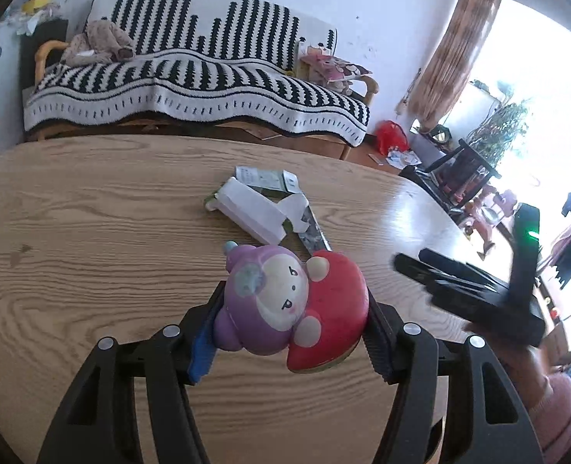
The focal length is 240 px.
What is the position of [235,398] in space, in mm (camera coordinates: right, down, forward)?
(-42, 139, 160)

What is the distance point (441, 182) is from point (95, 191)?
1822 mm

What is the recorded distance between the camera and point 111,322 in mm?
161

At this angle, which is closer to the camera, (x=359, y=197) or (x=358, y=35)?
(x=359, y=197)

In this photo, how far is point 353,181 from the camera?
484 millimetres

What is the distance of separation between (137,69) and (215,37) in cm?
59.4

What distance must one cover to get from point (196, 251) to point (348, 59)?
6.450 ft

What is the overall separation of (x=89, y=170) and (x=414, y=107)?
2.709m

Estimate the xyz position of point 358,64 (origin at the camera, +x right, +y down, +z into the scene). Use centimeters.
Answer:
(60.8, -139.2, 155.1)

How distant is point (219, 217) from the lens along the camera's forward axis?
0.293 metres

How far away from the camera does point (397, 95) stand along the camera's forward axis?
1907mm

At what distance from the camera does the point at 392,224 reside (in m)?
0.415

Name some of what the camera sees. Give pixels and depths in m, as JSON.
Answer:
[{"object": "squishy toy", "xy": [290, 306], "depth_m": 0.088}, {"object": "torn white carton", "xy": [251, 210], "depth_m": 0.267}, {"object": "flat green box", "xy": [267, 178], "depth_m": 0.366}, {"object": "curtain", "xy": [454, 51], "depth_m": 1.316}, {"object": "foil pill strip", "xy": [313, 233], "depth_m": 0.295}, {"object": "wooden table", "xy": [95, 244], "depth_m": 0.203}]

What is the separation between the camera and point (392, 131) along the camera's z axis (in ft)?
6.786

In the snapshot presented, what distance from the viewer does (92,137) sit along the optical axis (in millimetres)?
320

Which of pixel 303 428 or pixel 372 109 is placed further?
pixel 372 109

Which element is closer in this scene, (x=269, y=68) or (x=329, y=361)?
(x=329, y=361)

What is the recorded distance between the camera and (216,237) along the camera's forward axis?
27.2cm
